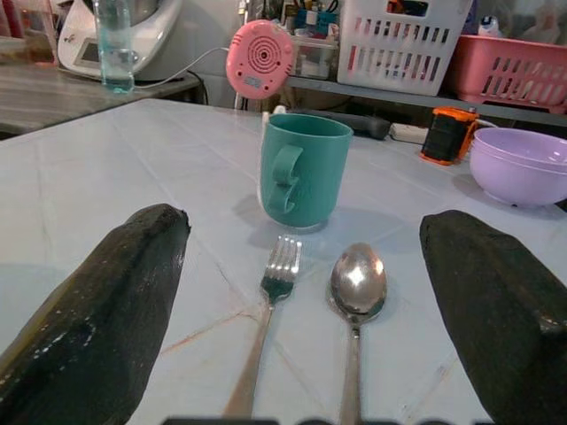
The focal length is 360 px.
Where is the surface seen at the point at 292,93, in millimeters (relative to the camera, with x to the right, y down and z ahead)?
(22, -255, 808)

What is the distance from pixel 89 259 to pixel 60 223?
0.886 feet

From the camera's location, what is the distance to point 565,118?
70.7 centimetres

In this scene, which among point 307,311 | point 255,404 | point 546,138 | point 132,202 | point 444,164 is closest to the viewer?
point 255,404

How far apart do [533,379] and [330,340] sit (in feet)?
0.53

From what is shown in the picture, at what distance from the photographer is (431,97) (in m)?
0.73

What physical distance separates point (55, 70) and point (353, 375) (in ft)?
3.67

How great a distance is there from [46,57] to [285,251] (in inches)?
44.14

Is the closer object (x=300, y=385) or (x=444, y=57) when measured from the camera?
(x=300, y=385)

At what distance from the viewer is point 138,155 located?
0.46 metres

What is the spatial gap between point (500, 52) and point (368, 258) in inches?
24.67

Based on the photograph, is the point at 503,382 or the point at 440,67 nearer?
the point at 503,382

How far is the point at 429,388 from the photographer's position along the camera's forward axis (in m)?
0.19

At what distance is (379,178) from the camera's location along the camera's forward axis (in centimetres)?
49.0

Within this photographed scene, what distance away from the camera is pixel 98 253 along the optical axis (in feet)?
0.22

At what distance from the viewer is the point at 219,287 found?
0.24 meters

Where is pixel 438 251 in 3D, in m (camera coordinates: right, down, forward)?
(0.040, 0.011, 0.092)

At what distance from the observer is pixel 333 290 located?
0.822 feet

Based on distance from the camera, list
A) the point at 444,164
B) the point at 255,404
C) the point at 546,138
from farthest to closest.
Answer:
1. the point at 444,164
2. the point at 546,138
3. the point at 255,404

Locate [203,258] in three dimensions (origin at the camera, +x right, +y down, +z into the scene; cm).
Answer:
(-6.1, 3.9, 27.4)

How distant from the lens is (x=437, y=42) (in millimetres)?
682

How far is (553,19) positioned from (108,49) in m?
0.93

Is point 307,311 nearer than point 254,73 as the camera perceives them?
Yes
